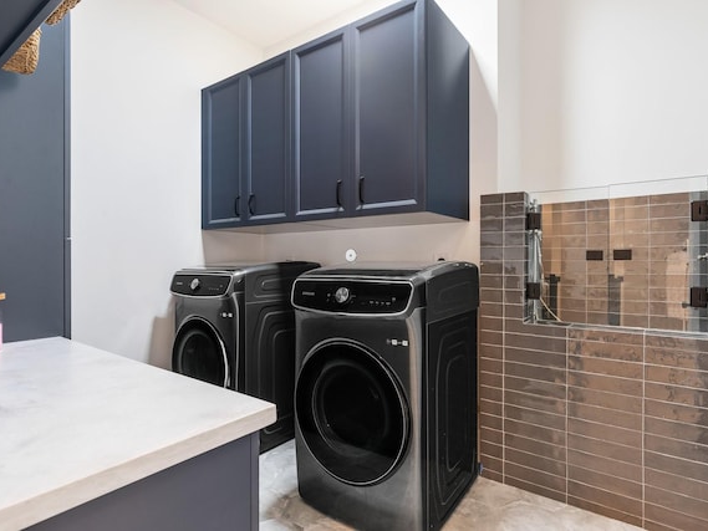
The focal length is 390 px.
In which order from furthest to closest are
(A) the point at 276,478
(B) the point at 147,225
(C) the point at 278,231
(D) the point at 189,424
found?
1. (C) the point at 278,231
2. (B) the point at 147,225
3. (A) the point at 276,478
4. (D) the point at 189,424

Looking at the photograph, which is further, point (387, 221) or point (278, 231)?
point (278, 231)

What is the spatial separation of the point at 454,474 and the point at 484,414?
37 cm

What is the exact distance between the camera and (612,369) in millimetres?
1591

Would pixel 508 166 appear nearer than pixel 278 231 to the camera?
Yes

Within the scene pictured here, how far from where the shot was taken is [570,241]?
1.80 metres

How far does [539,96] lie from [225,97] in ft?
6.29

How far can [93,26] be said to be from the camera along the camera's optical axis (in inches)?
85.6

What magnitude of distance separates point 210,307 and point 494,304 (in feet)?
4.89

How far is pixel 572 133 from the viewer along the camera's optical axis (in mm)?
2071

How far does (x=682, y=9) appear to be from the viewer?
1789 millimetres

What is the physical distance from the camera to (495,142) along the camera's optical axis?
1.94 metres

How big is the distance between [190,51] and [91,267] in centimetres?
153

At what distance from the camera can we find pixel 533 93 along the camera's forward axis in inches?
86.1

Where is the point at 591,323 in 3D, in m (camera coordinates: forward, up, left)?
(1.70, -0.26, -1.06)

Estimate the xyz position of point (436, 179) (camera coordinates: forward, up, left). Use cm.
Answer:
(175, 39, -37)

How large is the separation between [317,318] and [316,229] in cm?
112

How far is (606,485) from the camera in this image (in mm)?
1596

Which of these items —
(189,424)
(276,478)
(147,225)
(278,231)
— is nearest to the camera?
(189,424)

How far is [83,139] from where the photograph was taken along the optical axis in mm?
2148

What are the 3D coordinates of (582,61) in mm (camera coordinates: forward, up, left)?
(2048, 1086, -1221)

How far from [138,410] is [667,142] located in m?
2.36

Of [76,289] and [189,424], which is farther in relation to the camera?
[76,289]
